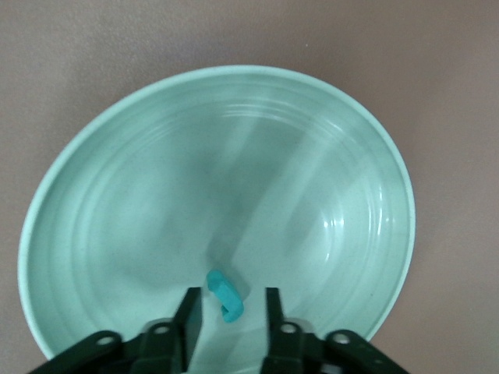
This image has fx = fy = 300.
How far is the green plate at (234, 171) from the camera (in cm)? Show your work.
True span ≈ 18.6 cm
Edges: (26, 220), (415, 220)
Span in pixels = 415 - 26 = 389 px
Depth = focal length * true span / span in pixels = 300 * 18.6 / 389 = 14.3 cm
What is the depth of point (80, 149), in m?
0.120
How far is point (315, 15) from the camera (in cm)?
15.3
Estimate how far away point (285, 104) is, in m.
0.143
